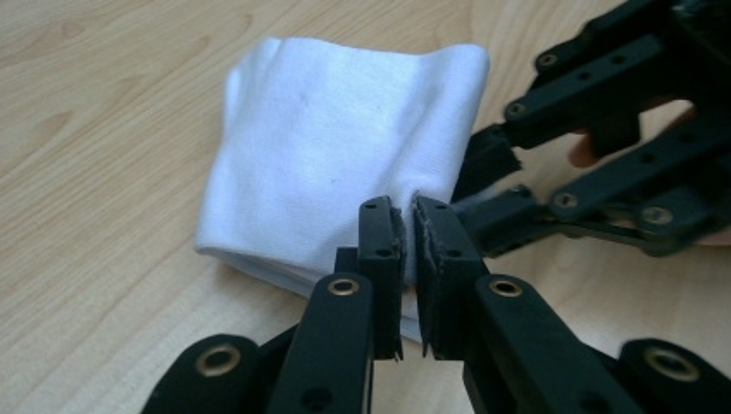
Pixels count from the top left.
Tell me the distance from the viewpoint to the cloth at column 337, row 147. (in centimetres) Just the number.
10.8
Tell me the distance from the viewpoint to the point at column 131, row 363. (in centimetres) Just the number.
12.4
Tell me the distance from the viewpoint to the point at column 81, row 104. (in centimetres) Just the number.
18.2
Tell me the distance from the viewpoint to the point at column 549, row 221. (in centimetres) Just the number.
11.8
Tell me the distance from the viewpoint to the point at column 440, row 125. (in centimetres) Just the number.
10.0
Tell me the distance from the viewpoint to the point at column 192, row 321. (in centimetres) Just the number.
13.3
